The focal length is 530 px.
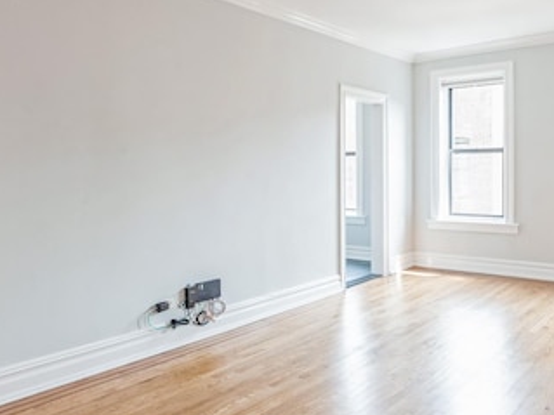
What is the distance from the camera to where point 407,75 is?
6350mm

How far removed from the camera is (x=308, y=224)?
16.6 feet

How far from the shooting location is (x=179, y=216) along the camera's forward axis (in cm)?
402

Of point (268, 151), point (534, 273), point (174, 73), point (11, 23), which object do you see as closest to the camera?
point (11, 23)

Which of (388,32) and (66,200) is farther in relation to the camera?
(388,32)

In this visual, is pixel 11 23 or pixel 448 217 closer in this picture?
pixel 11 23

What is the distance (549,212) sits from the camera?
542 centimetres

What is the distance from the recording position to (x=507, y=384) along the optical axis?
2994 mm

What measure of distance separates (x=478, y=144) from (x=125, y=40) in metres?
4.19

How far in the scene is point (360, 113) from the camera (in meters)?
7.16

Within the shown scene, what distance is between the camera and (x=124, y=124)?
367 cm

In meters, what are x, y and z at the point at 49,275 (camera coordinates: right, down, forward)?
(-1.28, 0.38, 3.40)

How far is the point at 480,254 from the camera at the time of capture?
6023 mm

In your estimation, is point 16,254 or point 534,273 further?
point 534,273

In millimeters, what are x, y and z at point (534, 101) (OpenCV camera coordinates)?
(2831, -1162, 5421)

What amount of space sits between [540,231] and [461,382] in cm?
313

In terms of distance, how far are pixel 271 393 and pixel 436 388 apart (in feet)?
3.09

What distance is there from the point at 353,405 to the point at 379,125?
3.87 m

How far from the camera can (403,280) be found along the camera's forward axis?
5883mm

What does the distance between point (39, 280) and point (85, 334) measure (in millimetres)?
465

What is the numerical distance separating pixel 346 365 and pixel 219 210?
1.55 m

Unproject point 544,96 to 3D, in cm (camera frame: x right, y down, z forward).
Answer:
(291, -121, 534)

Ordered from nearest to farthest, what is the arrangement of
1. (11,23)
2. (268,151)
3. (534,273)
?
(11,23)
(268,151)
(534,273)
